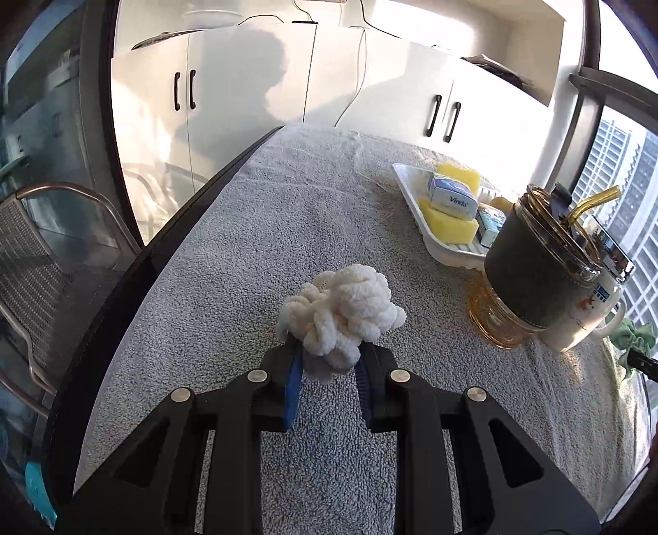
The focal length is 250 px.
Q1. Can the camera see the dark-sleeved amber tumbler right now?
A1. yes

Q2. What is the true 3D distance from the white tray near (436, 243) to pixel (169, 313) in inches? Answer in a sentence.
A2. They're about 8.4 inches apart.

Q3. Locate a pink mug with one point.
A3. I can't see the pink mug here.

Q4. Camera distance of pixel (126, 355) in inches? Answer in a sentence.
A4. That's 4.7 inches.

